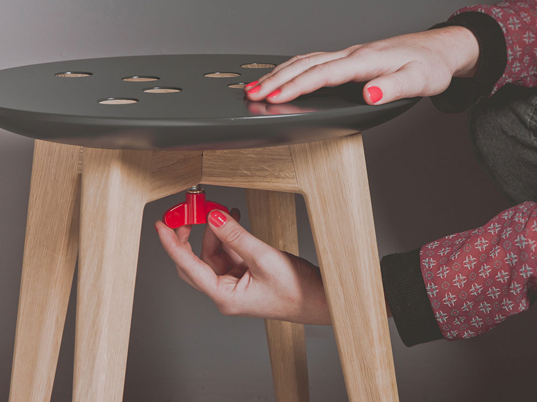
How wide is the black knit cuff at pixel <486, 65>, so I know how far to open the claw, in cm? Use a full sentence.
The physical width of the black knit cuff at pixel <486, 65> comes out to 8.4 cm.
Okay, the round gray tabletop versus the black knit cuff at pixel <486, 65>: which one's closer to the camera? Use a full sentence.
Of the round gray tabletop and the black knit cuff at pixel <486, 65>, the shallower in depth is the round gray tabletop.
